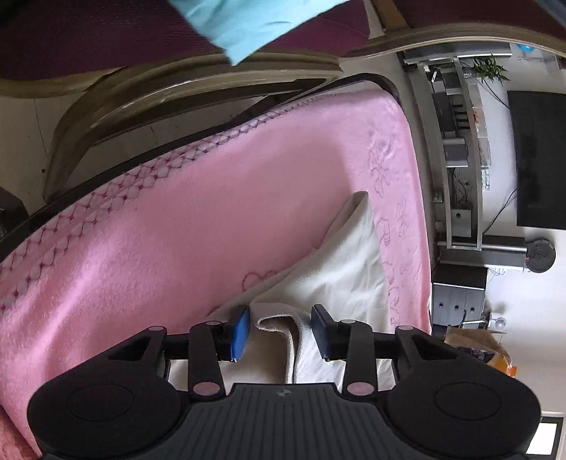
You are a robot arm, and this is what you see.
The range from the camera to the spot at (336, 142) is 0.243 m.
The spot at (398, 348) appears at a camera distance of 0.083 m.
The distance between the lens and the spot at (162, 334) is 0.086 m.
In camera coordinates, the spot at (308, 51) has a depth of 0.177 m.
The spot at (107, 226) is at a depth of 0.105 m.
The estimated distance from the spot at (107, 226) to the spot at (162, 334) is 0.061 m.
